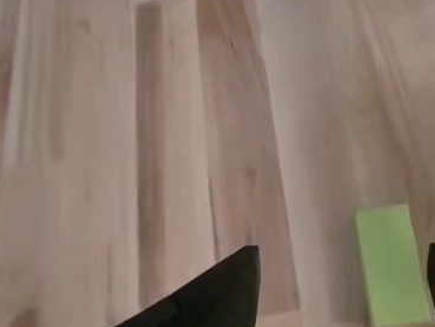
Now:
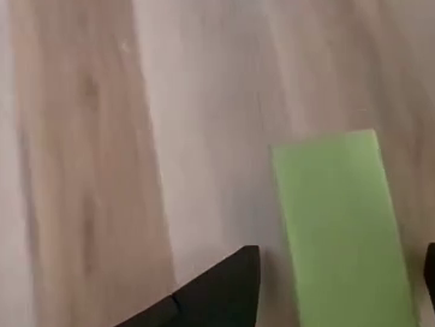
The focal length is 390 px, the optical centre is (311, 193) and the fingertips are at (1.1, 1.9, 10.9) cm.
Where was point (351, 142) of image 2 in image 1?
[394, 213]
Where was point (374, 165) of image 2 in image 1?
[407, 228]
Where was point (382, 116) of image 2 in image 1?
[411, 194]
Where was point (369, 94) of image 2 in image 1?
[403, 182]
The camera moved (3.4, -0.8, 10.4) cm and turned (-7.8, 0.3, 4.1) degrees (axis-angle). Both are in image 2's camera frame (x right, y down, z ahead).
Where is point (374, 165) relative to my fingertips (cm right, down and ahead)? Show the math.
Same point in image 1: (407, 228)
Lens distortion: small
With the camera's turn undone = (407, 228) rotated by (7.8, -0.3, -4.1) degrees = (405, 168)
Disparity in x = 405 - 374 = 31 px
Pixels from centre = 405 - 311 = 94 px
Depth = (focal length * move right - pixels from centre * move ahead) / disparity = (390 * 3.4 - 94 * 10.4) / 31 = (1326 - 977.6) / 31 = 348.4 / 31 = 11.2 cm
Right of the camera = (x - centre x) * depth / focal length = (374 - 311) * 11.2 / 390 = 1.8 cm
Down from the camera = (y - centre y) * depth / focal length = (165 - 193) * 11.2 / 390 = -0.8 cm
From the fingertips = (right, down, depth) - fingertips = (1.8, -0.8, 11.2) - (1.1, 1.9, 10.9) = (0.7, -2.7, 0.3) cm
Between the fingers? no
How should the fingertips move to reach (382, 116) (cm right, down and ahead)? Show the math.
Same point in image 1: (411, 194)
Lens distortion: small
With the camera's turn undone = (411, 194) rotated by (7.8, -0.3, -4.1) degrees = (408, 133)
Disparity in x = 408 - 382 = 26 px
Pixels from centre = 408 - 311 = 97 px
Depth = (focal length * move right - pixels from centre * move ahead) / disparity = (390 * 3.4 - 97 * 10.4) / 26 = (1326 - 1008.8) / 26 = 317.2 / 26 = 12.2 cm
Right of the camera = (x - centre x) * depth / focal length = (382 - 311) * 12.2 / 390 = 2.2 cm
Down from the camera = (y - centre y) * depth / focal length = (116 - 193) * 12.2 / 390 = -2.4 cm
From the fingertips = (right, down, depth) - fingertips = (2.2, -2.4, 12.2) - (1.1, 1.9, 10.9) = (1.1, -4.3, 1.3) cm
Between the fingers? no
